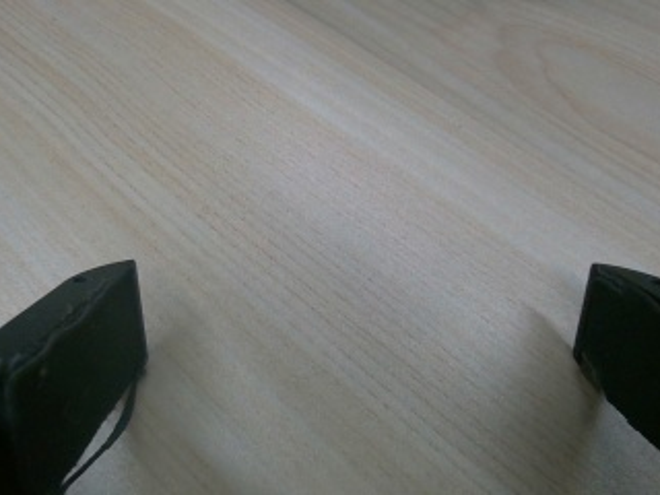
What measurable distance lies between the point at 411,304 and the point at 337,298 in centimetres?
1.7

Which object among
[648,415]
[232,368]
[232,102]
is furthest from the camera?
[232,102]

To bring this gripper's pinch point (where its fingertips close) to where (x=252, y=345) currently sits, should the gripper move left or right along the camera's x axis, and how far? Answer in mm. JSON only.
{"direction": "left", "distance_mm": 23}

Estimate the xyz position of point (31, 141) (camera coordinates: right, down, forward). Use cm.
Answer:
(-8.2, -2.9, 12.1)

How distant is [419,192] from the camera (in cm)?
11.7

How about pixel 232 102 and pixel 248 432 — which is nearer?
pixel 248 432

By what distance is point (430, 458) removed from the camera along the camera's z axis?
0.289 ft

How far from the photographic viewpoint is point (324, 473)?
86mm

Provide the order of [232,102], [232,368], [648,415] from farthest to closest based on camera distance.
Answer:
[232,102]
[232,368]
[648,415]

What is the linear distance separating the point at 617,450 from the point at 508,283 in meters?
0.039

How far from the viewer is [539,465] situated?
88mm

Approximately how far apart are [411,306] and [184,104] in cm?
8.6

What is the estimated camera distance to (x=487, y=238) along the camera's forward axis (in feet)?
0.364

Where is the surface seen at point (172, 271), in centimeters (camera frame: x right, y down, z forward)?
(-3.7, 0.6, 10.5)

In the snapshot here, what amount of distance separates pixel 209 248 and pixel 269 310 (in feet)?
0.072

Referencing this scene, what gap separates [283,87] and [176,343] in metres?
0.079

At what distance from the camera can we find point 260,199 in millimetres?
114

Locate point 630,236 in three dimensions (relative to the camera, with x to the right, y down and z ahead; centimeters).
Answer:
(7.4, -0.3, 11.2)

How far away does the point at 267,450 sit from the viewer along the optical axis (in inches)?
3.46

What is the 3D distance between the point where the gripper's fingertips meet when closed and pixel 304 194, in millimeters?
24

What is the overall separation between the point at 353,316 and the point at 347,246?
0.018 meters

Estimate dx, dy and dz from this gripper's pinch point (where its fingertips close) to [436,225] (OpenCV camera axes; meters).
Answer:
(0.020, -0.012, 0.000)

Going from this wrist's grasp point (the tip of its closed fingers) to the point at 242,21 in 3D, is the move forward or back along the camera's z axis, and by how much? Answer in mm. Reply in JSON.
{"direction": "forward", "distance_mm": 33}

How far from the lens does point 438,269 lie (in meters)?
0.107

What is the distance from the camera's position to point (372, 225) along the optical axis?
112mm

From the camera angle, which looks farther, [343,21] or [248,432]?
[343,21]
